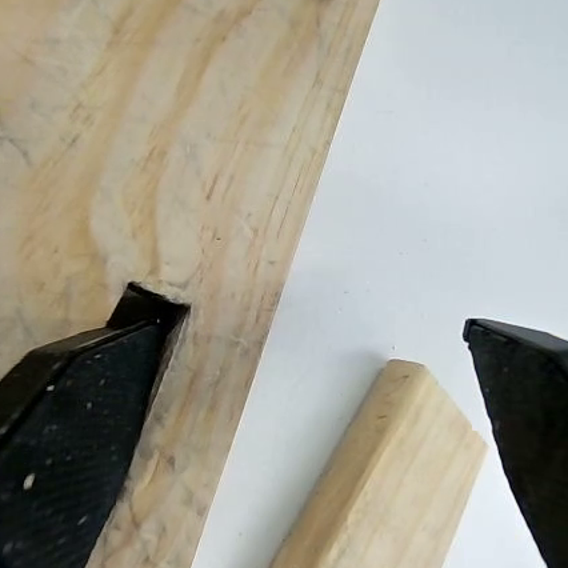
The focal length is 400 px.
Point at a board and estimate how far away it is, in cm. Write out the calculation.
Pixel: (371, 535)
Edges: (322, 474), (448, 545)
Apparent span = √((448 − 322)² + (545 − 474)²) = 145 px
True span ≈ 4.4 cm
Distance = focal length × true span ÷ apparent span = 400 × 4.4 ÷ 145 = 12.1 cm
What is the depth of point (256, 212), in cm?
11.7
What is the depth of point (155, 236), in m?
0.104
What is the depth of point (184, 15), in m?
0.116
